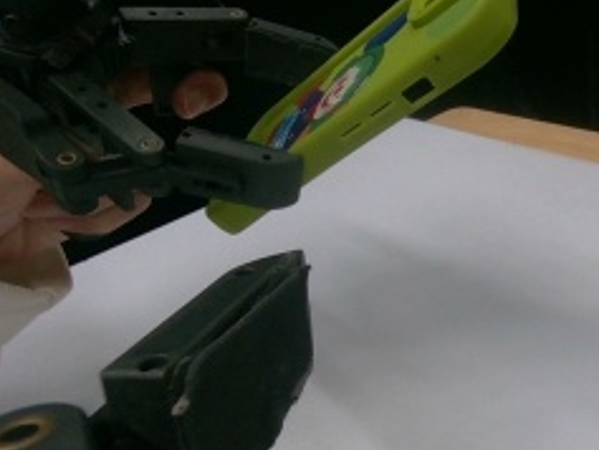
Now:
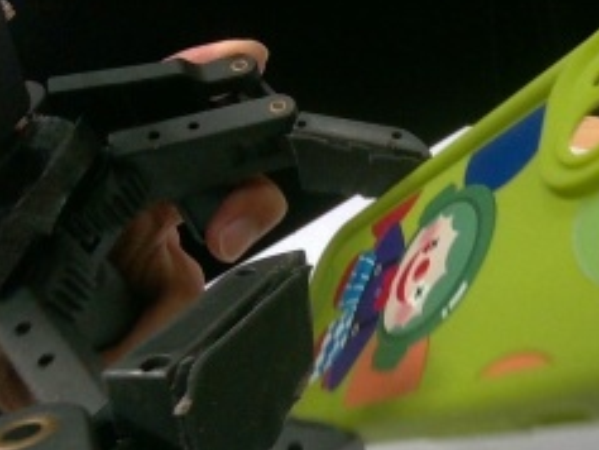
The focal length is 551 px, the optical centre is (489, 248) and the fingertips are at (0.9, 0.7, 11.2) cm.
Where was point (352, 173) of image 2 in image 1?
[284, 60]
